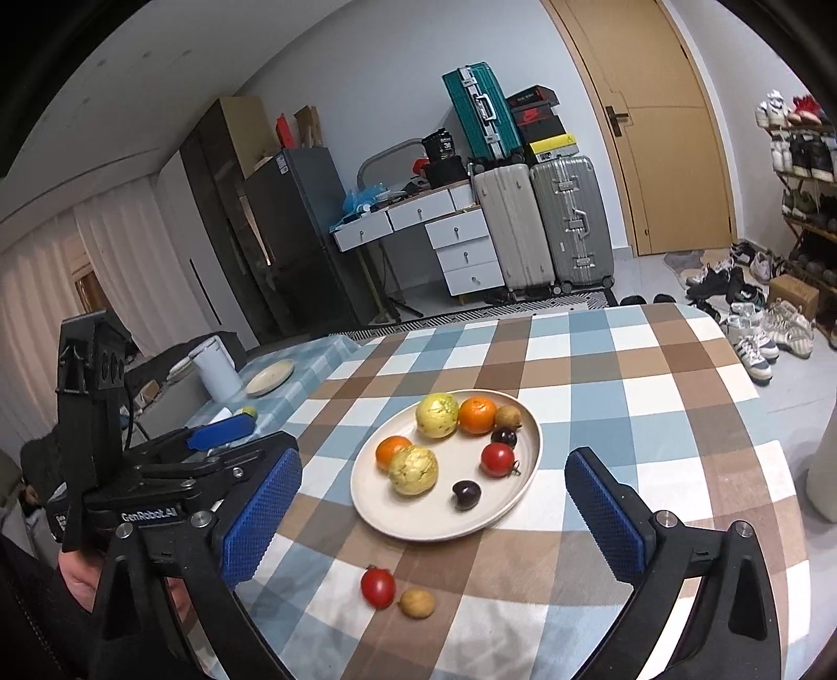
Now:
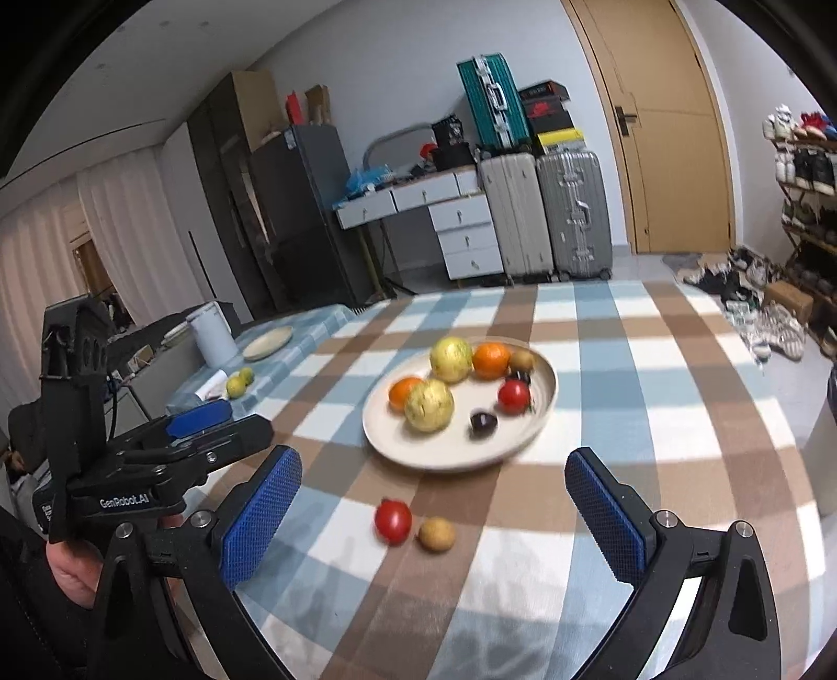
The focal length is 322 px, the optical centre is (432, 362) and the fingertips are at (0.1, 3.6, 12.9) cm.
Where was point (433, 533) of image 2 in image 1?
[412, 604]
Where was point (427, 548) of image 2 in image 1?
[408, 615]
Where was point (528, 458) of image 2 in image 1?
[509, 525]
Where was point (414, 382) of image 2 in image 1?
[399, 442]
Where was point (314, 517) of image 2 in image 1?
[309, 575]
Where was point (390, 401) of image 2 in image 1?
[377, 462]
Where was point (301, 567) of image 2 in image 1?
[297, 621]
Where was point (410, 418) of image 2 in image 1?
[394, 484]
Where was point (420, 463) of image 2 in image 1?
[403, 534]
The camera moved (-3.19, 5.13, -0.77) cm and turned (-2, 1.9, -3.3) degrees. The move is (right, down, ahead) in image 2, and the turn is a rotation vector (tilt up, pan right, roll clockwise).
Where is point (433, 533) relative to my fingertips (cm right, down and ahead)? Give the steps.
Same point in image 1: (412, 604)
Lens distortion: too large to triangulate
Estimated depth ≈ 20.0 cm
Right of the camera ≈ 0.1 cm
Down from the camera ≈ 11.8 cm
From the fingertips = (right, down, depth) - fingertips = (0.1, 11.8, 20.0) - (0.1, 3.6, 12.9) = (0.0, 8.2, 7.1) cm
Would the fingertips close on that exact spot? no
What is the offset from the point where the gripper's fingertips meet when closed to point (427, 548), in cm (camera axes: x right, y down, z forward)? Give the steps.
Same point in image 1: (408, 615)
Lens distortion: too large to triangulate
Estimated depth ≈ 20.2 cm
Right of the camera ≈ -0.4 cm
Down from the camera ≈ 13.3 cm
From the fingertips = (right, down, depth) - fingertips = (-0.4, 13.3, 20.2) - (0.1, 3.6, 12.9) = (-0.5, 9.7, 7.3) cm
Would the fingertips close on that exact spot? no
